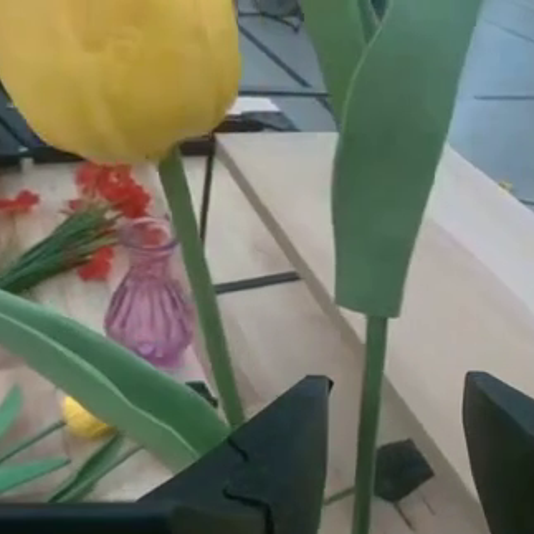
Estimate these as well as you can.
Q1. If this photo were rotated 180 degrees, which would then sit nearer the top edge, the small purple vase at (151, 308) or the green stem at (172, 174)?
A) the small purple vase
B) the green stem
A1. A

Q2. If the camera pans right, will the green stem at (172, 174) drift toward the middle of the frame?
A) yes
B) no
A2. B

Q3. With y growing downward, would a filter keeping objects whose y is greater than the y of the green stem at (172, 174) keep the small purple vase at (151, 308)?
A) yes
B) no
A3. A

